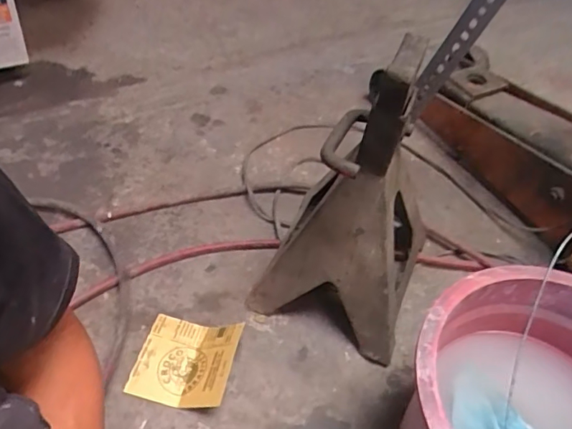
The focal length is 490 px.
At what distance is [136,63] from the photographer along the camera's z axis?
122.6 centimetres

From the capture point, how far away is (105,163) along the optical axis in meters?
0.897

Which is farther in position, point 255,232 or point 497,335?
point 255,232

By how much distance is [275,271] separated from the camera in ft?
2.216

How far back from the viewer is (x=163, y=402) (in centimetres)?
62.1

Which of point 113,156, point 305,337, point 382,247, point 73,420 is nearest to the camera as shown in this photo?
point 73,420

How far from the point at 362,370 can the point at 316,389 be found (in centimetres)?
7.0

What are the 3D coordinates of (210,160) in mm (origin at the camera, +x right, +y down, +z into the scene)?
(-145, -104, 948)

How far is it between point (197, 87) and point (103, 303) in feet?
1.930

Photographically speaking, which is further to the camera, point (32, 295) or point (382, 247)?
point (382, 247)

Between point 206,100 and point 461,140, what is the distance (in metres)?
0.533

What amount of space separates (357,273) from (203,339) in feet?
0.754

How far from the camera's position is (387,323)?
649mm

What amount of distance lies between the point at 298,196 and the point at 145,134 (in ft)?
1.145

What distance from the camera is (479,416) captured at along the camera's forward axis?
1.660 feet

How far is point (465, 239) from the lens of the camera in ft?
2.809

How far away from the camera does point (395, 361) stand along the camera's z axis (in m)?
0.689

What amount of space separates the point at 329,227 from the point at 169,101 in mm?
635

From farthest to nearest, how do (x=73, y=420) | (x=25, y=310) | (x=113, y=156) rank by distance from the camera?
(x=113, y=156), (x=73, y=420), (x=25, y=310)

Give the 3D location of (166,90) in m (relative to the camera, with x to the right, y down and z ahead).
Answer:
(-0.281, -0.291, 1.158)

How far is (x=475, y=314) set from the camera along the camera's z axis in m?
0.536

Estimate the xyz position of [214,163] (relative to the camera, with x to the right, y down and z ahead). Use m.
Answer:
(-0.138, -0.098, 0.948)

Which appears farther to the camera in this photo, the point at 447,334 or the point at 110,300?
the point at 110,300
